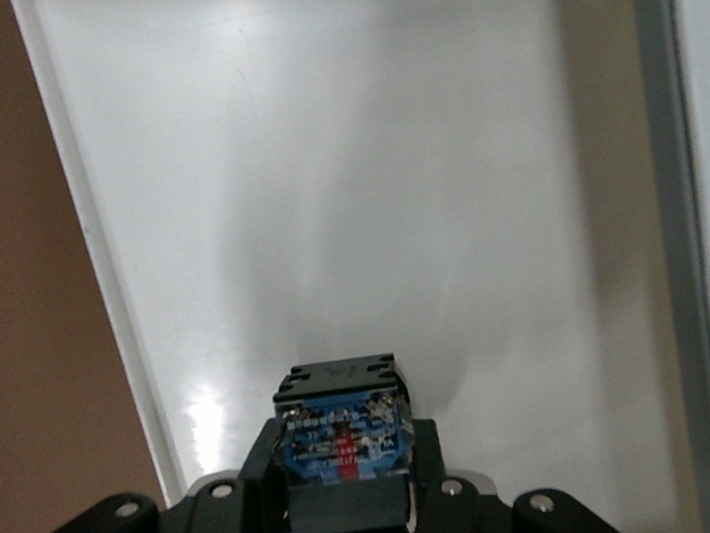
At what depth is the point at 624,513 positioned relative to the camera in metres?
0.190

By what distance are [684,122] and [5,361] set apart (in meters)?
0.210

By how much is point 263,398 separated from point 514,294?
94mm

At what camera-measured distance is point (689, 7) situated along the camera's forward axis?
0.093 m

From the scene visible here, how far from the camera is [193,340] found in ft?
0.579

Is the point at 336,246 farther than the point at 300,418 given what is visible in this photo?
Yes

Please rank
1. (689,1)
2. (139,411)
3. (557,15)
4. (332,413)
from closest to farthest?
(689,1)
(332,413)
(557,15)
(139,411)

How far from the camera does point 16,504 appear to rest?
0.189 meters

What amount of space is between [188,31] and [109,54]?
0.025 meters

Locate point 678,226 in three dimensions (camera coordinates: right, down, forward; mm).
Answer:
(69, -9, 105)

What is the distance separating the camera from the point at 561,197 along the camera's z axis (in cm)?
16.9

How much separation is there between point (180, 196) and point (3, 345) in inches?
3.13

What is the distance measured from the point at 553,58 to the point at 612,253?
0.225ft

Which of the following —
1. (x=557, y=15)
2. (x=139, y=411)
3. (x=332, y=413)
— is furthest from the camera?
(x=139, y=411)

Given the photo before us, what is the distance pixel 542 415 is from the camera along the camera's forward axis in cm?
18.3

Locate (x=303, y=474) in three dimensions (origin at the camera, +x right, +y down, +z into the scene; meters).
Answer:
(-0.014, 0.055, 0.138)

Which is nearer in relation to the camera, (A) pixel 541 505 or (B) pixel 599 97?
(A) pixel 541 505

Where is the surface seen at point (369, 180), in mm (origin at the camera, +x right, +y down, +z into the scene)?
(5, -28, 168)

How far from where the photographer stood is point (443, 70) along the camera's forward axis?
16.2 cm

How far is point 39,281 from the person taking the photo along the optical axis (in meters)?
0.173

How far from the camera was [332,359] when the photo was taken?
0.178 metres

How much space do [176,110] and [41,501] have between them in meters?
0.146

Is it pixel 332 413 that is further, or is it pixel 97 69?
pixel 97 69
